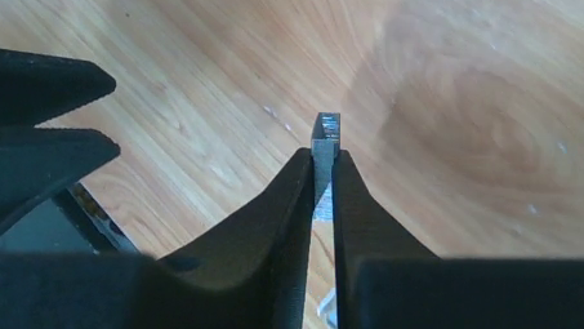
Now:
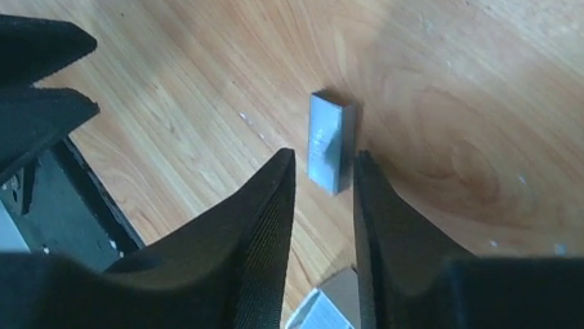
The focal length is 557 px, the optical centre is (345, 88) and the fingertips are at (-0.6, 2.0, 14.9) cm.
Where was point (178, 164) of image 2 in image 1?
[186, 163]
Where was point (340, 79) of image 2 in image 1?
[379, 66]
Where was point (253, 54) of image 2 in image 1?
[282, 48]
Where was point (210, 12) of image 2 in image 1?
[234, 8]
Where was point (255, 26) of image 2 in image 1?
[286, 20]
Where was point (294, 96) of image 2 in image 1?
[327, 85]
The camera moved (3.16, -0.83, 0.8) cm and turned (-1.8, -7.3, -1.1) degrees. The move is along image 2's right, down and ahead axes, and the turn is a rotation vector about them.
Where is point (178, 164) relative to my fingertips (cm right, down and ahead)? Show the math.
Same point in image 1: (186, 163)
Lens distortion: small
Corrected for the turn = (186, 163) rotated by (1.8, 7.3, 1.1) degrees = (260, 141)
Disparity in x = 260 - 178 = 82 px
Pixels from centre = 260 - 345 = -85 px
Depth = (focal length · move right - pixels from centre · move ahead) / disparity = (557 · 3.16 - (-85) · 0.8) / 82 = (1760.12 - (-68)) / 82 = 1828.12 / 82 = 22.3 cm
Right of the camera = (x - centre x) · depth / focal length = (178 - 345) · 22.3 / 557 = -6.7 cm
Down from the camera = (y - centre y) · depth / focal length = (164 - 88) · 22.3 / 557 = 3.0 cm
From the fingertips = (right, down, depth) - fingertips = (-6.7, 3.0, 22.3) - (-0.6, 2.0, 14.9) = (-6.1, 1.0, 7.4) cm
Between the fingers? no
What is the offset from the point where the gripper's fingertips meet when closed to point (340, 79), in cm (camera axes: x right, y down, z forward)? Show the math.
Same point in image 1: (379, 66)
Lens distortion: small
Corrected for the turn = (379, 66) rotated by (1.8, 7.3, 1.1) degrees = (452, 49)
Disparity in x = 452 - 340 = 112 px
Pixels from centre = 452 - 345 = 107 px
Depth = (focal length · move right - pixels from centre · move ahead) / disparity = (557 · 3.16 - 107 · 0.8) / 112 = (1760.12 - 85.6) / 112 = 1674.52 / 112 = 15.0 cm
Right of the camera = (x - centre x) · depth / focal length = (340 - 345) · 15.0 / 557 = -0.1 cm
Down from the camera = (y - centre y) · depth / focal length = (79 - 88) · 15.0 / 557 = -0.2 cm
From the fingertips = (right, down, depth) - fingertips = (-0.1, -0.2, 15.0) - (-0.6, 2.0, 14.9) = (0.5, -2.2, 0.1) cm
Between the fingers? no
